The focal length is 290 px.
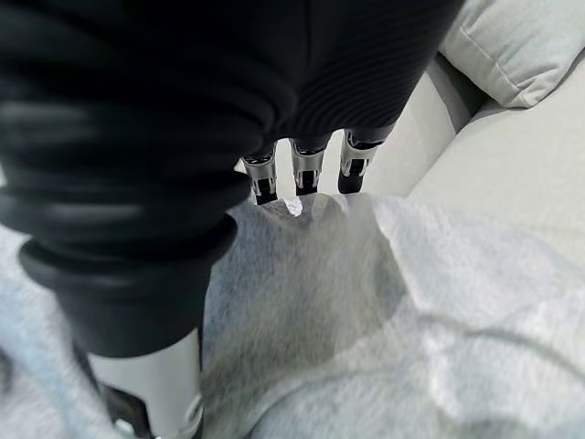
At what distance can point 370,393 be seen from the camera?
0.123m

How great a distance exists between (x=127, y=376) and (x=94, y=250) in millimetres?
32

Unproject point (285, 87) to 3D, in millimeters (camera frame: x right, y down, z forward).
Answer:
(2, -32, 64)

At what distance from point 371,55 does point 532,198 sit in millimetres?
315

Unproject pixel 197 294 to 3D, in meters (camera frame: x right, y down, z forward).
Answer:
(-0.018, 0.014, 0.066)

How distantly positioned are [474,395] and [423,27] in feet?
0.447

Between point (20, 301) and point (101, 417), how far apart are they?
0.053 m

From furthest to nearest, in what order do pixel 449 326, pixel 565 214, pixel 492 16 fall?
pixel 492 16 → pixel 565 214 → pixel 449 326

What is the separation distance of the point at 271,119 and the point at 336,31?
2.2 centimetres

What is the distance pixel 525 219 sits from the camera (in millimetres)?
268

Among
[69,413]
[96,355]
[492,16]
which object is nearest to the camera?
[96,355]

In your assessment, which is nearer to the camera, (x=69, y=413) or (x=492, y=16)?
(x=69, y=413)

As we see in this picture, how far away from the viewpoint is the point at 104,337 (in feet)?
0.193

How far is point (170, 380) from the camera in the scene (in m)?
0.070

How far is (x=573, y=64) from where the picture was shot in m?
0.421

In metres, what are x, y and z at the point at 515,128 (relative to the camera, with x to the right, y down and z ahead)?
(0.327, -0.145, 0.398)

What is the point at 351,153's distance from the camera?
0.461 ft

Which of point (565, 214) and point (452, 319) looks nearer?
point (452, 319)

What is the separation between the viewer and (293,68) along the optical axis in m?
0.061

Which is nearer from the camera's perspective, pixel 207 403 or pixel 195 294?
pixel 195 294

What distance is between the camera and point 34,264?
0.171 ft

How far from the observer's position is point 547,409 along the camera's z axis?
11.0 centimetres

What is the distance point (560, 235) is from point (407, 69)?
260mm
